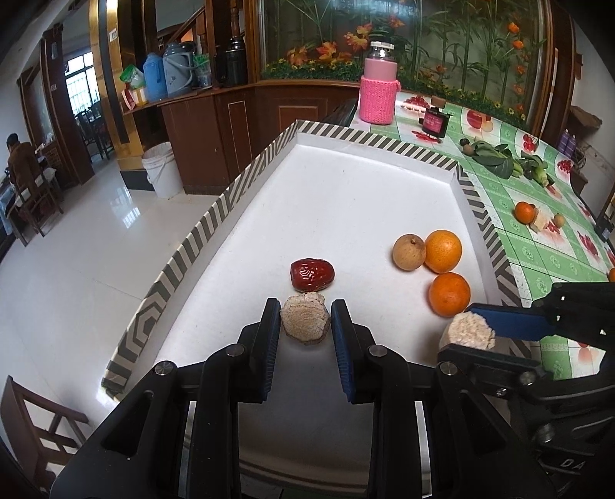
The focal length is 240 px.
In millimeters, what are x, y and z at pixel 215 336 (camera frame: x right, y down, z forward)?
(-53, 51, 127)

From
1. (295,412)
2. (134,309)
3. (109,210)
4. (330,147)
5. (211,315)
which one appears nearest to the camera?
(295,412)

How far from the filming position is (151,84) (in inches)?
38.63

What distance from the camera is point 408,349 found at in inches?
5.05

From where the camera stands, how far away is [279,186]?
22.9 cm

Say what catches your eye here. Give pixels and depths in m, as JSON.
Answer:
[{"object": "white tray", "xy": [346, 184], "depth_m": 0.241}, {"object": "brown longan", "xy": [408, 252], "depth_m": 0.154}, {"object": "beige ginger-like chunk", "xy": [306, 321], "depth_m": 0.110}, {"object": "red date", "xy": [311, 275], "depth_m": 0.143}, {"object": "pink-sleeved bottle", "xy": [379, 90], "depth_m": 0.380}, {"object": "white bucket", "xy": [162, 169], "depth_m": 1.409}]

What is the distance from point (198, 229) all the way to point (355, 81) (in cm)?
130.6

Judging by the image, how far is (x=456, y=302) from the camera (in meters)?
0.129

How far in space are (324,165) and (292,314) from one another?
8.12 inches

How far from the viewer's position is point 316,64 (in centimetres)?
100.5

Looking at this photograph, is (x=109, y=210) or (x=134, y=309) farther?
(x=109, y=210)

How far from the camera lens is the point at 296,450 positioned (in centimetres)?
8.9

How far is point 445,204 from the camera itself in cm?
23.8

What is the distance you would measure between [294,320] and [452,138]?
22.14 inches

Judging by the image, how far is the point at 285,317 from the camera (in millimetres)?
112

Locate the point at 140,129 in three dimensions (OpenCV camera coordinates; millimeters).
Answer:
(-1271, -941, 1331)

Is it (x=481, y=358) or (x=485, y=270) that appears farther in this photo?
(x=485, y=270)

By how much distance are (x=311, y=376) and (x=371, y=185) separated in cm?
20.3
